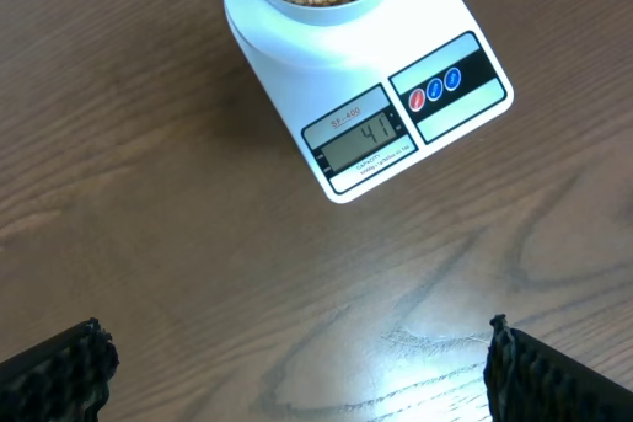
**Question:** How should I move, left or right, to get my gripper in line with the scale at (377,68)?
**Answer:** right

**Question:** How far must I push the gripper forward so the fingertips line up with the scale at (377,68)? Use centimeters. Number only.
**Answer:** 22.6

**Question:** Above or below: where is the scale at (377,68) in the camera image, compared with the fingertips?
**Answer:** above

